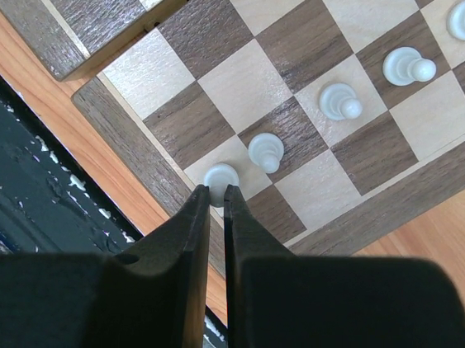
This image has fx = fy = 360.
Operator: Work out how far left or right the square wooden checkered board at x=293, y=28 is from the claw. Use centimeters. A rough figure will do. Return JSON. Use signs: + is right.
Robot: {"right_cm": 3}
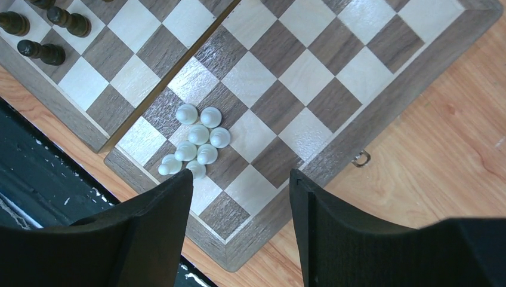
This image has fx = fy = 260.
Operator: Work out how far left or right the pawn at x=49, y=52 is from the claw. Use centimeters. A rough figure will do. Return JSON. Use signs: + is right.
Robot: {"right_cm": -14}
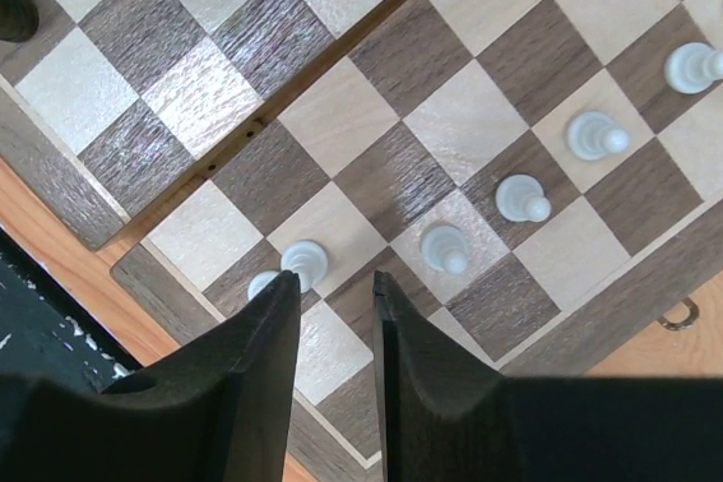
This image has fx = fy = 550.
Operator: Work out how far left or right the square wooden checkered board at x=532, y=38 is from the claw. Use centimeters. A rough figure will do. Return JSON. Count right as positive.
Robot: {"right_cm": 6}
